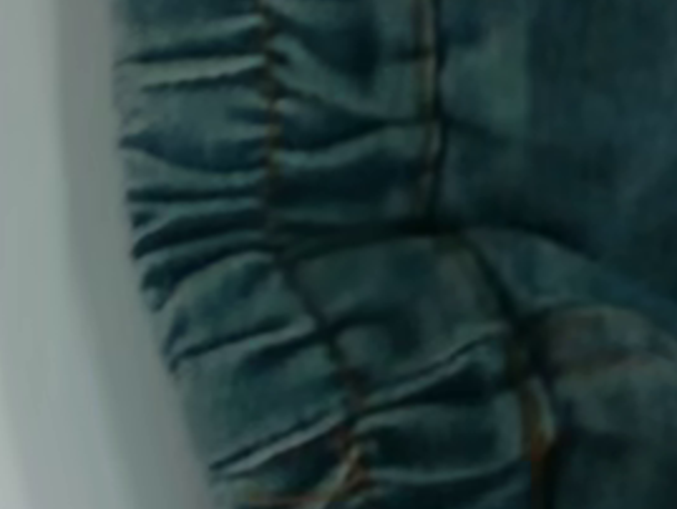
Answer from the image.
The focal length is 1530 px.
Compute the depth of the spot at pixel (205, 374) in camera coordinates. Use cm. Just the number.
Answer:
18.9
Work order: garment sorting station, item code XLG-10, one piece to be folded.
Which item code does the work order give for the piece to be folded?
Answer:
The work order gives the item code XLG-10.
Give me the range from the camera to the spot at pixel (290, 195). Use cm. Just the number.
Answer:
19.5
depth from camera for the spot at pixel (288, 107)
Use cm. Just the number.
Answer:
19.5
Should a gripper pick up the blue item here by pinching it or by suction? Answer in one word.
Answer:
Pinching
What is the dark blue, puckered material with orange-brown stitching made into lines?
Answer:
Gathered denim fabric
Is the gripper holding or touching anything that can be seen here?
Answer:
No gripper fingers can be seen, so nothing is visibly being held or touched.
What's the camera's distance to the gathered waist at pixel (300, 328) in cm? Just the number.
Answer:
19.3
